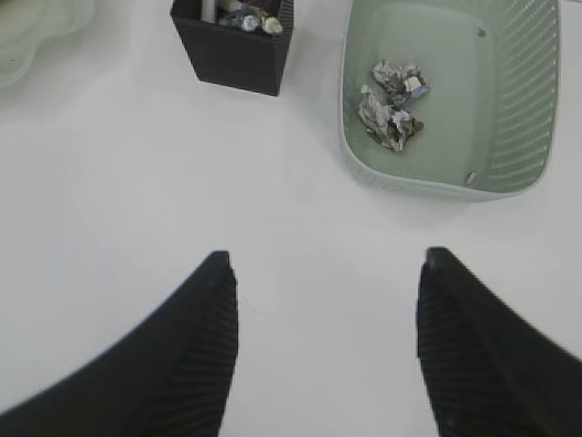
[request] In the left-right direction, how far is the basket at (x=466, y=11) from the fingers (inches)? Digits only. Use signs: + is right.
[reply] +5.4
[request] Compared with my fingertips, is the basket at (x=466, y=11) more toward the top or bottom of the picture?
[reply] top
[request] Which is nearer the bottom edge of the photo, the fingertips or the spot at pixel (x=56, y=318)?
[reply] the spot at pixel (x=56, y=318)
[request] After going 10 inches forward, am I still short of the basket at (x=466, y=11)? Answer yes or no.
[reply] yes
